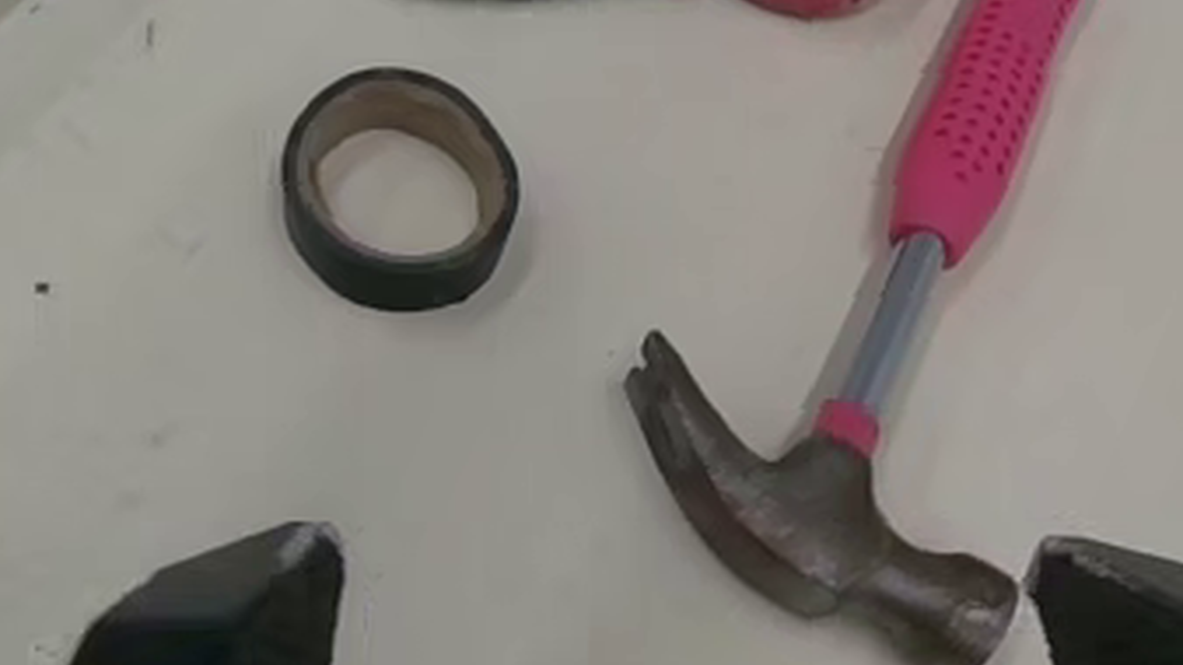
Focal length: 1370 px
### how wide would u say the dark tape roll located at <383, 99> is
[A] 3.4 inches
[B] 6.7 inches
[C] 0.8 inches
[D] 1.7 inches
D

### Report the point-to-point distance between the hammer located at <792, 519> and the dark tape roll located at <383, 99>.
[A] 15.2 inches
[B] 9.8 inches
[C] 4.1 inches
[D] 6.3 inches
C

